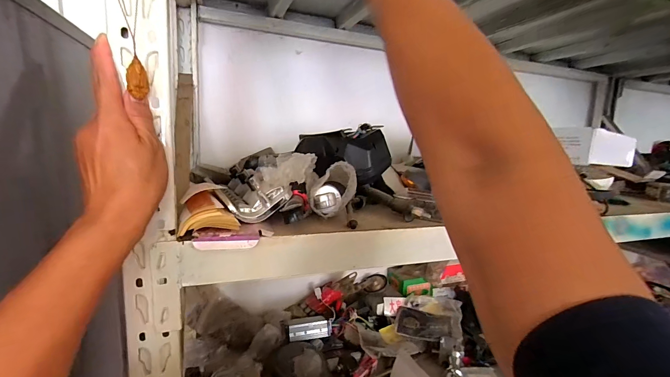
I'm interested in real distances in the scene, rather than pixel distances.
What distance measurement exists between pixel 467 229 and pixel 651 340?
0.100 meters

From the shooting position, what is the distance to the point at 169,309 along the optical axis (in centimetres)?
34.0

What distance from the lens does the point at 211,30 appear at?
2.501 feet

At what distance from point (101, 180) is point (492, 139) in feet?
0.994

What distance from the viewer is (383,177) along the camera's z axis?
565 mm

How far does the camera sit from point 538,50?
1.104 meters

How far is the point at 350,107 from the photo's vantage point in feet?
2.844

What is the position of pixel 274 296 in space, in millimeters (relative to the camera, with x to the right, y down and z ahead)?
(-176, 315, 926)

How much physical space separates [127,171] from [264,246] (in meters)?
0.155

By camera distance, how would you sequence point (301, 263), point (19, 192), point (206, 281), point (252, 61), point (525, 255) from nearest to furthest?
point (525, 255) → point (206, 281) → point (301, 263) → point (19, 192) → point (252, 61)

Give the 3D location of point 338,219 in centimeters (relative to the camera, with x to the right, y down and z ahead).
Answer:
(0.5, 4.1, 42.3)

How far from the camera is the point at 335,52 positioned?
83.4 centimetres

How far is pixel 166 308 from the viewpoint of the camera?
0.339 m

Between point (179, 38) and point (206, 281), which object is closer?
point (206, 281)

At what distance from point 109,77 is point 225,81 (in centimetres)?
56.6

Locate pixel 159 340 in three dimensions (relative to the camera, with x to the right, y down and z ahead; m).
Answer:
(-0.187, 0.162, 0.339)

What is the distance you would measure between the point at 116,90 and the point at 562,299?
0.357 metres

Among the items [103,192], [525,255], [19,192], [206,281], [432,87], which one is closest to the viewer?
[525,255]

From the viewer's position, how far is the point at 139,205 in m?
0.269

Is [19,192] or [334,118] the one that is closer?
[19,192]

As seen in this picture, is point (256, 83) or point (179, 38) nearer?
point (179, 38)

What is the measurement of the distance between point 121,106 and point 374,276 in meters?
0.864

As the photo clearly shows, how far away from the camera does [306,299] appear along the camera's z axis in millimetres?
919
